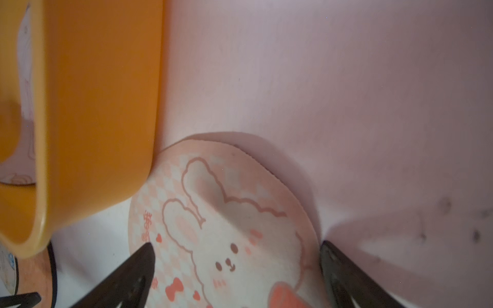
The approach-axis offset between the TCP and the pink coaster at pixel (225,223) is 2.0 centimeters.
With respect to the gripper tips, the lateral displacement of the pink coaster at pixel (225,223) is 1.1 centimeters to the left.
